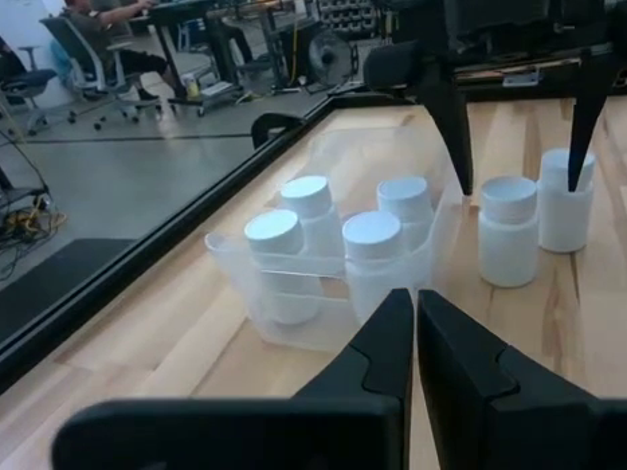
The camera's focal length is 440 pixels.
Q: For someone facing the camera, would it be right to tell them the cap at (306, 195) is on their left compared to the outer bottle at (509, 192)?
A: no
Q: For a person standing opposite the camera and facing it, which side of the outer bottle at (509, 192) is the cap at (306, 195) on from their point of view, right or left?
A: right
